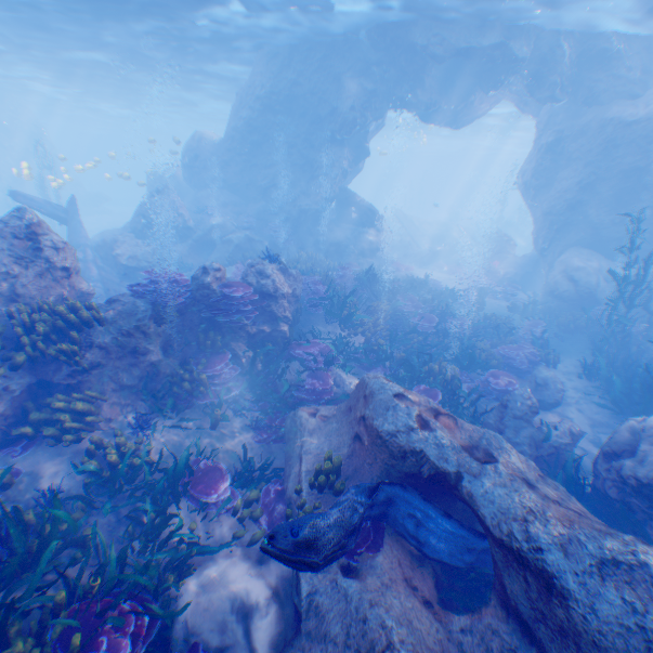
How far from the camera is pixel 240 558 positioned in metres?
5.91

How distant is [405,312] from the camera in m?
14.2

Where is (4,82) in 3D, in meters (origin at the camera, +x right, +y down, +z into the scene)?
(-30.03, -22.81, 32.36)

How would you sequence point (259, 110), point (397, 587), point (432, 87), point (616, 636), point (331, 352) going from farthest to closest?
point (259, 110), point (432, 87), point (331, 352), point (397, 587), point (616, 636)

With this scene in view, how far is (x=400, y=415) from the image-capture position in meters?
6.16

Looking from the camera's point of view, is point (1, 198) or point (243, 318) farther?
point (1, 198)

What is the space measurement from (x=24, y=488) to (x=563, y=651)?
8346mm

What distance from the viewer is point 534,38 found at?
1501cm

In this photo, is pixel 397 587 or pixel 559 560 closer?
pixel 559 560

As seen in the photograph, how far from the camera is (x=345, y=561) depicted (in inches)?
215

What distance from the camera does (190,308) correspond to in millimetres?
9204

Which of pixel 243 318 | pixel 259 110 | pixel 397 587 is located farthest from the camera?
pixel 259 110

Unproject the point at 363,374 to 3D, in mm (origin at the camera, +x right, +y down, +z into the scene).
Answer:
(1174, 1496, 11014)

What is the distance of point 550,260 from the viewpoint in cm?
1879

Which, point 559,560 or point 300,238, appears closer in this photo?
point 559,560

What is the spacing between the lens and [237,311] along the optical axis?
9.53m

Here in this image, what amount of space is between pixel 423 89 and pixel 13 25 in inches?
887

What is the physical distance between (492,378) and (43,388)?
11.4 meters

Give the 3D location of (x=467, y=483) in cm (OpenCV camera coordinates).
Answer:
(211, 234, 521)

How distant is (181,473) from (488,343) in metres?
12.0

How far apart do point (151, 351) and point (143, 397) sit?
42.6 inches

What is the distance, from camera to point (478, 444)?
5952mm

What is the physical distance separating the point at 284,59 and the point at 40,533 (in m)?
22.7
